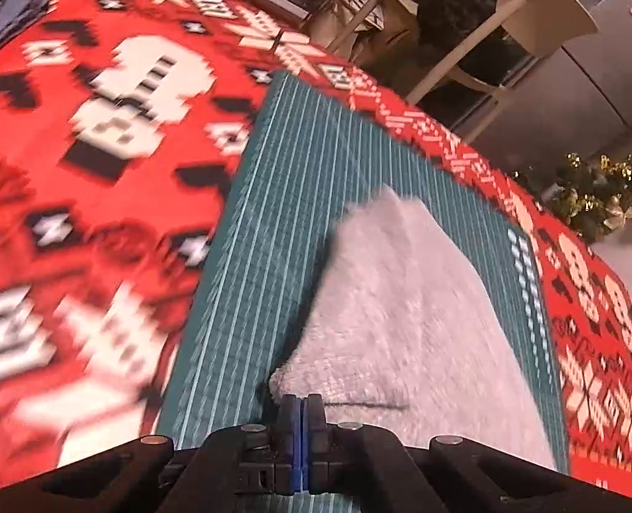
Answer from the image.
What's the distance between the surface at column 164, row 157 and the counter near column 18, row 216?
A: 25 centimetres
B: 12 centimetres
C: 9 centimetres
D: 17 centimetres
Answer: C
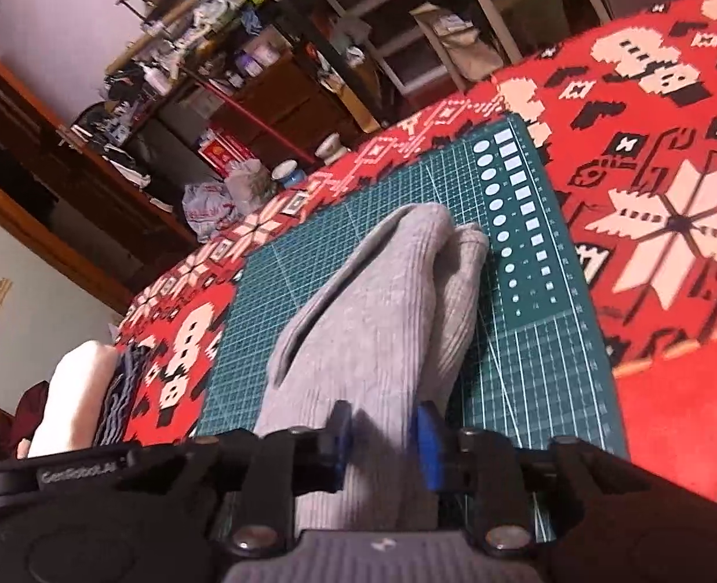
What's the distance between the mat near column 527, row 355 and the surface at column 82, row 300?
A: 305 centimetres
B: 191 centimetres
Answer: B
